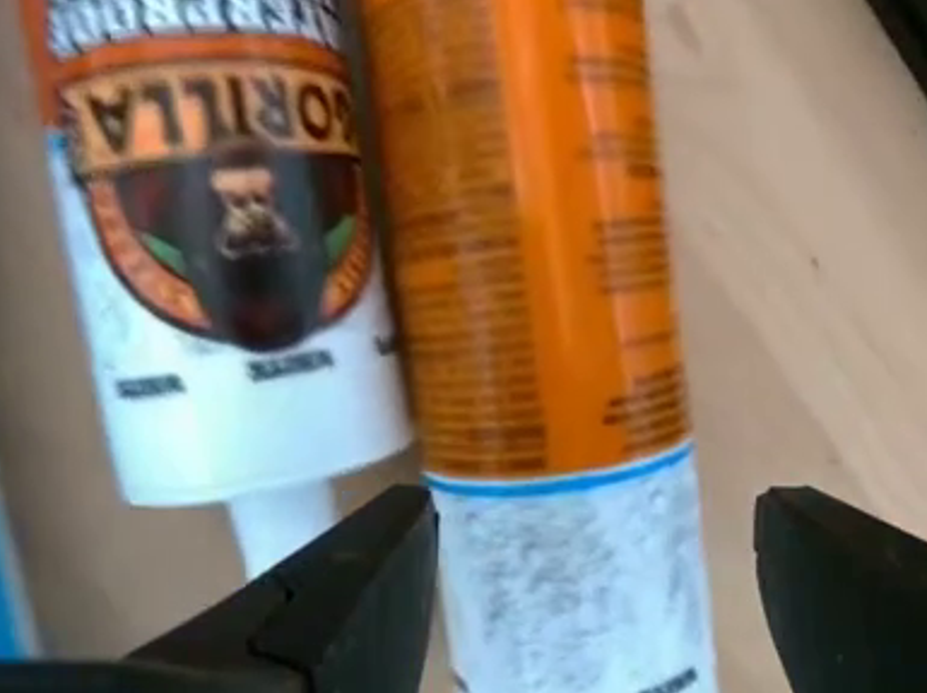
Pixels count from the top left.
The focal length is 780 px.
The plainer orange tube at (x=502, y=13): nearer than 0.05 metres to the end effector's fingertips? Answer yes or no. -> No
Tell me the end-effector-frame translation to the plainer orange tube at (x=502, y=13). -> 0.013 metres left; 0.064 metres up; 0.022 metres forward
